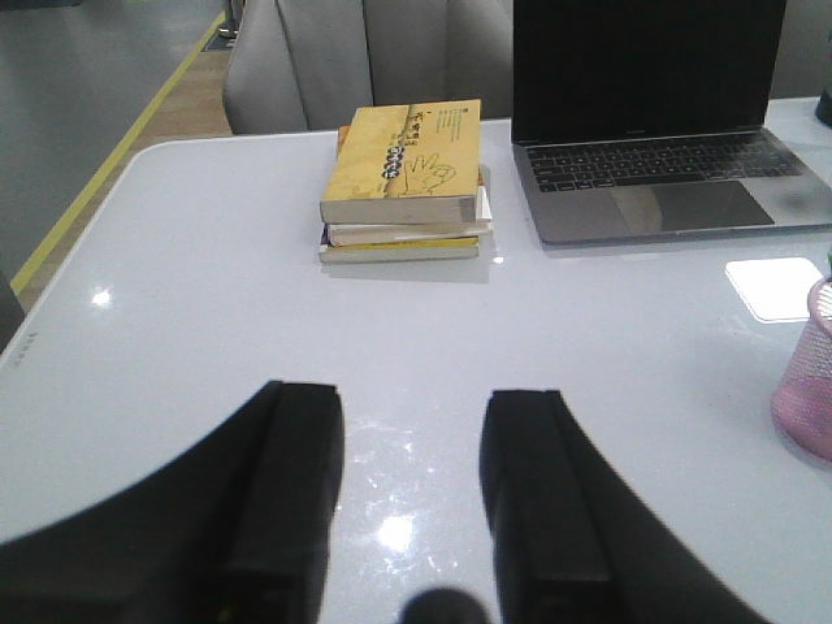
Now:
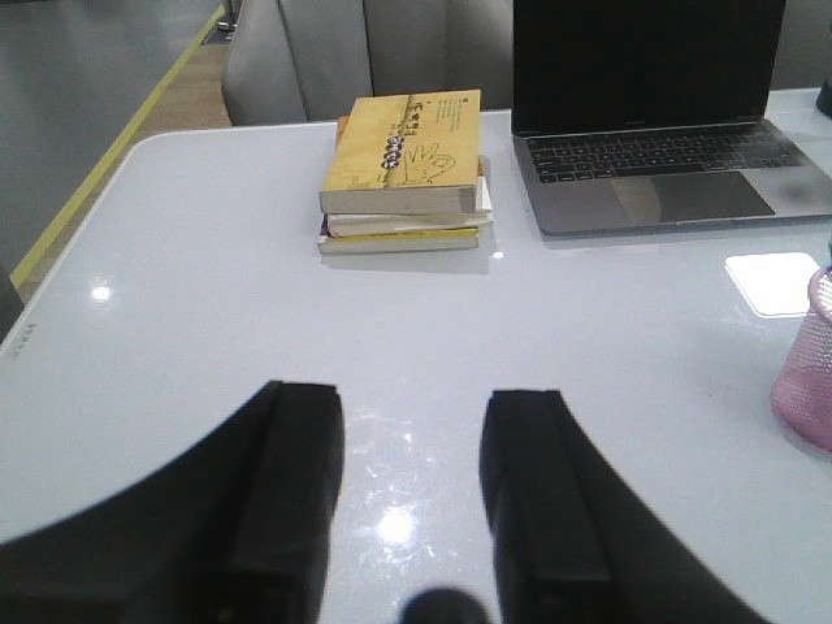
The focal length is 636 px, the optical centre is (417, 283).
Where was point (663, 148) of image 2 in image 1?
[663, 158]
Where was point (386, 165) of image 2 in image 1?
[387, 175]
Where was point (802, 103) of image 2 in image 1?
[802, 112]
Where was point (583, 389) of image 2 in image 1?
[583, 398]
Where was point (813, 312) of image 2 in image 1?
[812, 323]
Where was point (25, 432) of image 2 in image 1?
[26, 441]
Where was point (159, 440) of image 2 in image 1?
[160, 449]
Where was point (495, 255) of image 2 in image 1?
[496, 264]
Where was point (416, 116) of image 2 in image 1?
[417, 126]
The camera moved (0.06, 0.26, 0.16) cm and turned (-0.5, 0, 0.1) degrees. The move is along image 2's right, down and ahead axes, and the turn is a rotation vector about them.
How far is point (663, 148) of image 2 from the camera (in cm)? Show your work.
Same point in image 1: (663, 158)
Lens distortion: small
Corrected for the turn = (663, 158) rotated by (0.5, 0, -0.1) degrees = (663, 152)
Parallax in y = 152 - 148 = 4 px, too small to triangulate
Estimated depth ~ 71.8 cm
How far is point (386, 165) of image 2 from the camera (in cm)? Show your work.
Same point in image 1: (387, 175)
Lens distortion: small
Corrected for the turn = (387, 175) rotated by (0.5, 0, -0.1) degrees = (387, 169)
Parallax in y = 169 - 165 = 4 px, too small to triangulate
Estimated depth ~ 61.2 cm
